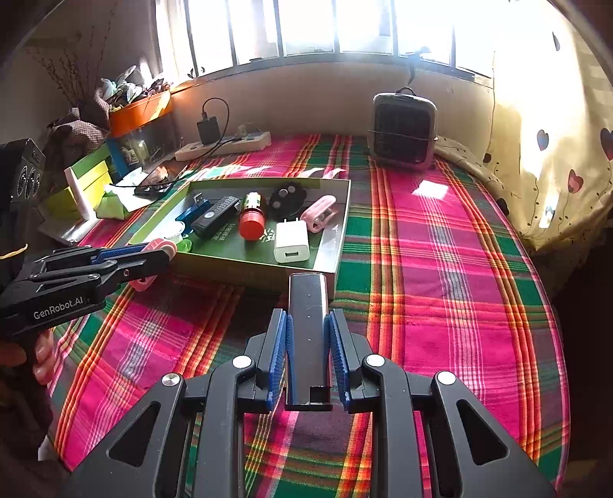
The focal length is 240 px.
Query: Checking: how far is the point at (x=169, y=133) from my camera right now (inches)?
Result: approx. 23.8 inches
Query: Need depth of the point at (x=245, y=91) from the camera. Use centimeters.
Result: approx. 50.7 centimeters
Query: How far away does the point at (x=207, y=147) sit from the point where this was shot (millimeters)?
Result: approx. 498 millimeters
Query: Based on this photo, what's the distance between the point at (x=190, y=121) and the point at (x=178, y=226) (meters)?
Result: approx. 0.576 meters
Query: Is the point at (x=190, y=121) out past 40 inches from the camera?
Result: no
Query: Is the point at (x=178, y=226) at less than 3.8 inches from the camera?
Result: no
